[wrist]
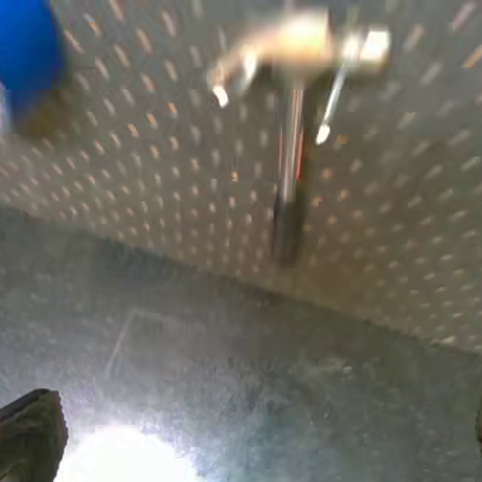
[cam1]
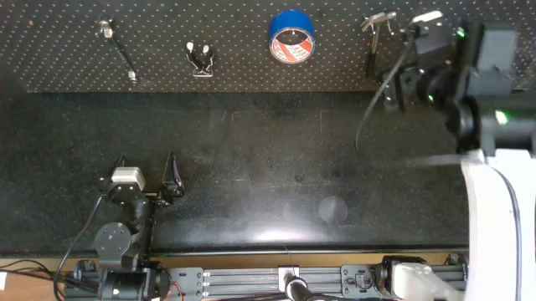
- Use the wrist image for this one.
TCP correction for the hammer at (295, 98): Right by 8 mm, up by 39 mm.
